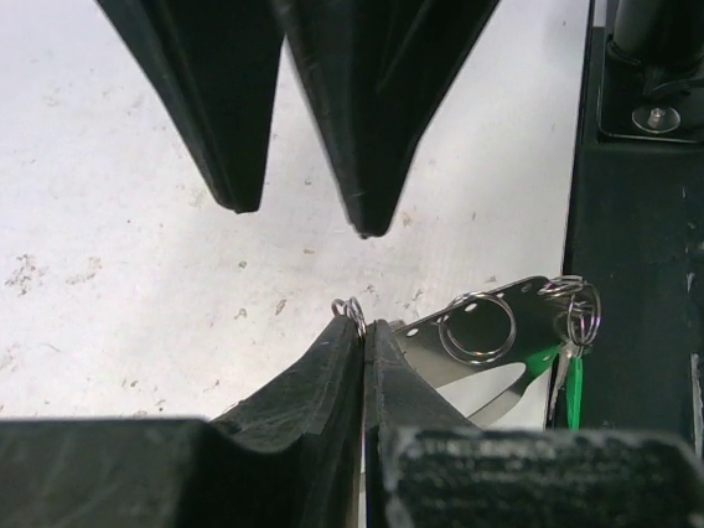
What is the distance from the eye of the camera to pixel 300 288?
328 millimetres

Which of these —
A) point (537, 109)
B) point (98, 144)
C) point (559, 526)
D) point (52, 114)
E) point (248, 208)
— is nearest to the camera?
point (559, 526)

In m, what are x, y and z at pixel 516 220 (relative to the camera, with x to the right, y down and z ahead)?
(0.103, -0.027, 0.330)

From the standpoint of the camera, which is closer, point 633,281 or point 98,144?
point 633,281

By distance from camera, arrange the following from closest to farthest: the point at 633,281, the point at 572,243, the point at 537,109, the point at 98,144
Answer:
the point at 633,281, the point at 572,243, the point at 537,109, the point at 98,144

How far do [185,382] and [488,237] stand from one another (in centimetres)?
19.7

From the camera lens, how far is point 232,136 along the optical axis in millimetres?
157

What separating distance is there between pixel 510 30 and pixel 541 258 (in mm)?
243

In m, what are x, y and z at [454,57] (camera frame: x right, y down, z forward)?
(0.025, -0.051, 0.130)

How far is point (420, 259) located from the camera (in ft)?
1.065

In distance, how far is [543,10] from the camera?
0.461 meters

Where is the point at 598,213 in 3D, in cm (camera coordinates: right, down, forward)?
(15.1, -3.1, 31.9)

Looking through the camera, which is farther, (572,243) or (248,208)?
(572,243)

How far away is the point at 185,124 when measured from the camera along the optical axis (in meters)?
0.149

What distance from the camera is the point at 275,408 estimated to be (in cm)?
8.3

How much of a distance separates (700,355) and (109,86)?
51.8 centimetres

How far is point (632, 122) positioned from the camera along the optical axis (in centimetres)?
35.2

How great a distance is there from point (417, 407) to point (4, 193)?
463mm

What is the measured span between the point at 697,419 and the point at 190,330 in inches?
10.75

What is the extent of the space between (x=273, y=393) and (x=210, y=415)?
0.216 m

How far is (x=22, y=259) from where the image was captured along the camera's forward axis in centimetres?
38.9

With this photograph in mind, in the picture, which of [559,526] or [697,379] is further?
[697,379]

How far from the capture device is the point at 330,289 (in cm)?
32.4
